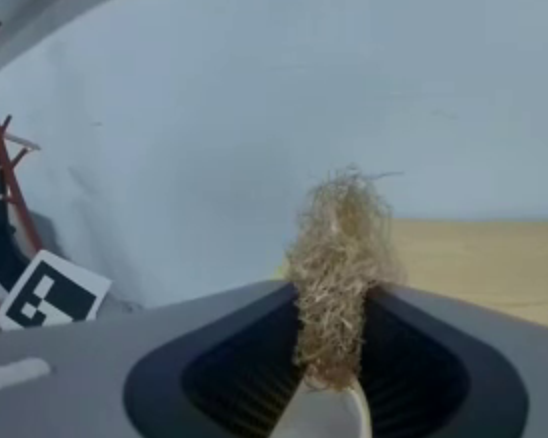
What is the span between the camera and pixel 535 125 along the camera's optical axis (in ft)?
1.21

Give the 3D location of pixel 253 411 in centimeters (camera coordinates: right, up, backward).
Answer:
(-0.8, -5.8, -8.9)

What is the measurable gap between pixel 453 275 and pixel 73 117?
1.16 m

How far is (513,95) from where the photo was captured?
362 millimetres

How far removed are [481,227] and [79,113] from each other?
115.8 centimetres

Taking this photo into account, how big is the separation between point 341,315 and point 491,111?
1.592 ft

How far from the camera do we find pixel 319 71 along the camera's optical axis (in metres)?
0.49

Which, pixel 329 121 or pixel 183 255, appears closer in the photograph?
pixel 329 121

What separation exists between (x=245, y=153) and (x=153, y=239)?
1.700ft

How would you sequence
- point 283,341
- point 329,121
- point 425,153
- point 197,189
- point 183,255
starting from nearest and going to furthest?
1. point 283,341
2. point 425,153
3. point 329,121
4. point 197,189
5. point 183,255

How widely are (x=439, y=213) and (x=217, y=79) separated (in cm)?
53.3

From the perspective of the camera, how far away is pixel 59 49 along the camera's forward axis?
0.82 m

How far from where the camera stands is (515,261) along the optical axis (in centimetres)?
37.8

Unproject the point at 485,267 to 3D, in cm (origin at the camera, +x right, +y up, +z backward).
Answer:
(30.6, -8.8, -39.2)

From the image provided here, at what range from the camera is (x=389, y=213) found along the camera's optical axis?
22.60 inches

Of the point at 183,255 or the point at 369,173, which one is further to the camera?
the point at 183,255

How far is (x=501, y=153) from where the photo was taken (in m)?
0.42

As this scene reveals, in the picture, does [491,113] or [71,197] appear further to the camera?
[71,197]

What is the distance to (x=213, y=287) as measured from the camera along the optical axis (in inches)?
38.18

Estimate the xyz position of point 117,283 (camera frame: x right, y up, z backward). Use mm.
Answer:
(-681, -297, -1323)

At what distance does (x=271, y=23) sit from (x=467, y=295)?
1.830 ft

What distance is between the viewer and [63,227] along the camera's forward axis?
4.472 ft

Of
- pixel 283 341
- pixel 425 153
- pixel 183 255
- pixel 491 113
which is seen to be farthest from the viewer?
pixel 183 255
